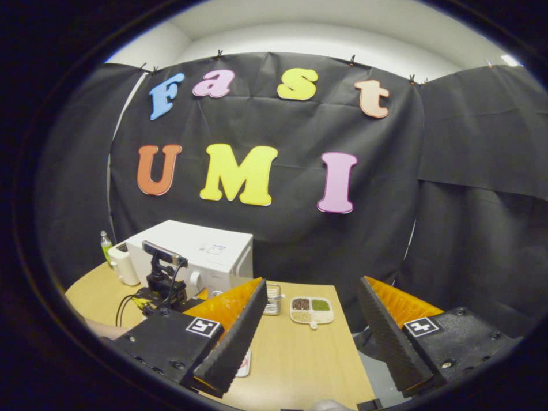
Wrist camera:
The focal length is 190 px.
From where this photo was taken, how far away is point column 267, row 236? Estimated at 0.846 m.
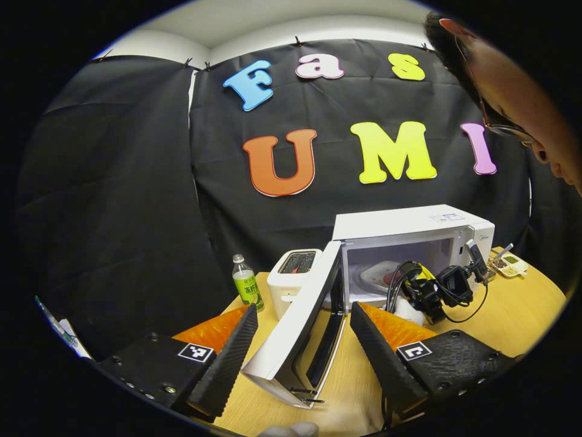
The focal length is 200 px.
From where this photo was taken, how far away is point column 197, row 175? Estimated at 0.752 m.
